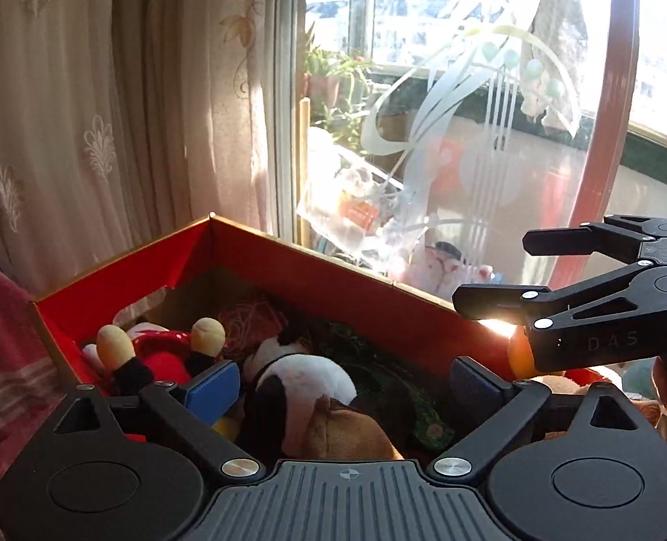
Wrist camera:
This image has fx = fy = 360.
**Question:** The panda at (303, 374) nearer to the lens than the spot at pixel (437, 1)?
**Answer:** Yep.

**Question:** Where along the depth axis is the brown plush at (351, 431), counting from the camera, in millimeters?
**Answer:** 216 millimeters.

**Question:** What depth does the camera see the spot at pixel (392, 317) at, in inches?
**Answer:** 13.6 inches.

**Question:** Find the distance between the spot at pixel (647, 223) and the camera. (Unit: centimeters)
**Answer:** 17.0 centimeters.

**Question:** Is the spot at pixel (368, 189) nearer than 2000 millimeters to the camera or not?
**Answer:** Yep.

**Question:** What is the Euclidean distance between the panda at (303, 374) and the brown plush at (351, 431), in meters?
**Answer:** 0.054 meters.

